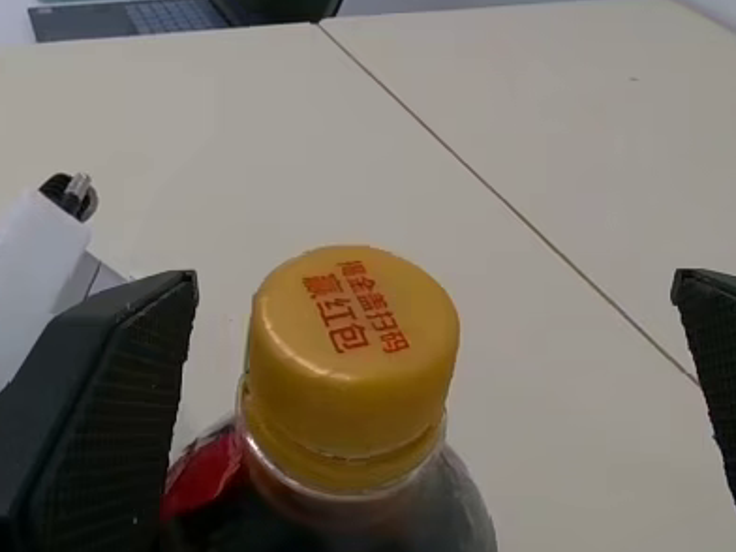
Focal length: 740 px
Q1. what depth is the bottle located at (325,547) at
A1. 3.5 inches

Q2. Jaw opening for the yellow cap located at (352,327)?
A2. 0.9 inches

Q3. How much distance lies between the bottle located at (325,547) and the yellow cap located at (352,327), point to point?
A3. 1.1 inches

